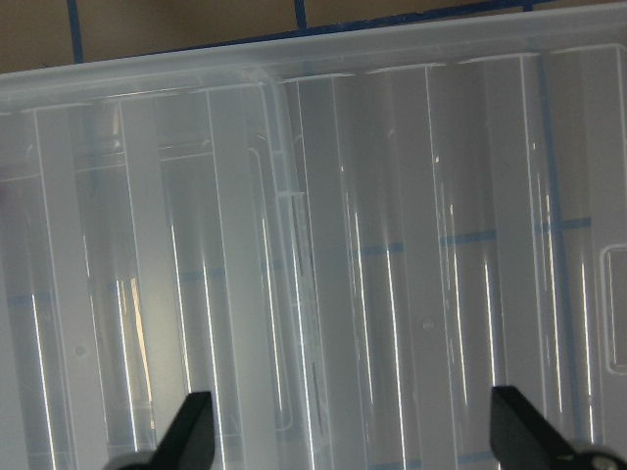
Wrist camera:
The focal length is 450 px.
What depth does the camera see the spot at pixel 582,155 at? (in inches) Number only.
18.7

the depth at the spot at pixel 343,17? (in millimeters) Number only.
478

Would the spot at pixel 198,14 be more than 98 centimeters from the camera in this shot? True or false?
false

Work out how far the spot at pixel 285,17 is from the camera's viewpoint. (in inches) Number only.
18.9

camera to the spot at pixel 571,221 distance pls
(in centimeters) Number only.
47.9

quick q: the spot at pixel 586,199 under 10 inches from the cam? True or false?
false

